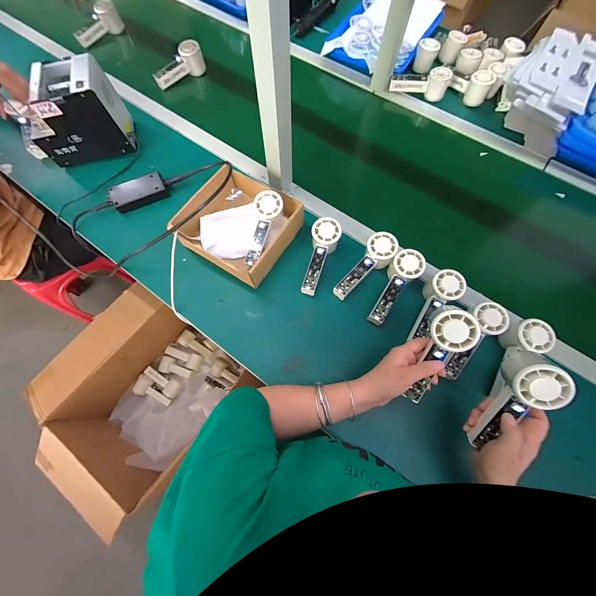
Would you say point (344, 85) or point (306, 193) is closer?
point (306, 193)

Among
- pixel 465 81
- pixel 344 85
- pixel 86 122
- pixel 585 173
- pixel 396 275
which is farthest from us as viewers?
pixel 344 85

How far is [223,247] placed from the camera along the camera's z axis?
537 mm

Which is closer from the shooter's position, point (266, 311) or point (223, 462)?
point (223, 462)

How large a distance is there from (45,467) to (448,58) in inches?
64.70

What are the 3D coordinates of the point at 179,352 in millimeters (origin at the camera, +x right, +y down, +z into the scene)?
(-468, 217, 1016)

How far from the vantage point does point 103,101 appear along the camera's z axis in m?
0.537

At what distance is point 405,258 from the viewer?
0.478 m

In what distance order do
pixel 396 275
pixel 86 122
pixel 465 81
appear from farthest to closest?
pixel 465 81 → pixel 86 122 → pixel 396 275

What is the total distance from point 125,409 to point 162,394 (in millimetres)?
152

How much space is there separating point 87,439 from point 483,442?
999 mm

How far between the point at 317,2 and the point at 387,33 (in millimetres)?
398

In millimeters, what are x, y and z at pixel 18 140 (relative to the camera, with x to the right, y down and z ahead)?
(-684, -387, 630)

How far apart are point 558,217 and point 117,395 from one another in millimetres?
1586

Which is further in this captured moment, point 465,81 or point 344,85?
point 344,85

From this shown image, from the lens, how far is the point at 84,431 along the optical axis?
79.1 cm

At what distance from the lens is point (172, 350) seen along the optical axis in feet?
3.324

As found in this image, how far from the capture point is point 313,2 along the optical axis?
2.753 feet

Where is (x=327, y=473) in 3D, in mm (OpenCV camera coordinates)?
(30, 177, 260)

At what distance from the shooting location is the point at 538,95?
0.584 meters

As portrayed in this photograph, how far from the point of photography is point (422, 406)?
0.450m

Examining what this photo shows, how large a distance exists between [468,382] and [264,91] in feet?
1.961

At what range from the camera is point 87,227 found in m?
0.558
